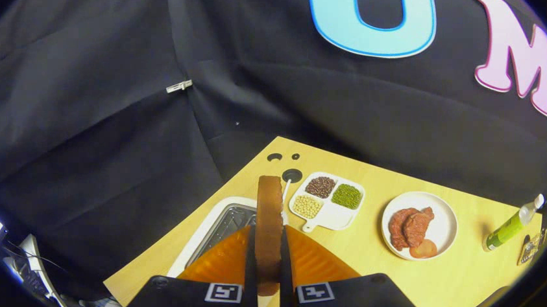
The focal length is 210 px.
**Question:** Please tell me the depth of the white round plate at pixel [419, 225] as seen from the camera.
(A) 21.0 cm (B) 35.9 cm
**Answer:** B

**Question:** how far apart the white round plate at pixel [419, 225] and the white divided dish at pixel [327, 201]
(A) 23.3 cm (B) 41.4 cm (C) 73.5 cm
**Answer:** A

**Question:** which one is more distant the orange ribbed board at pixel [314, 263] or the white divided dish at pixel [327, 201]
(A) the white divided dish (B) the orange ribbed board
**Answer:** A

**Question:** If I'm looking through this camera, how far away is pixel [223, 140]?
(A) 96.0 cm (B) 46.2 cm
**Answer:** A

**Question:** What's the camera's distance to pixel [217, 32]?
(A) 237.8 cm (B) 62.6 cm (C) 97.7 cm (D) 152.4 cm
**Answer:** B

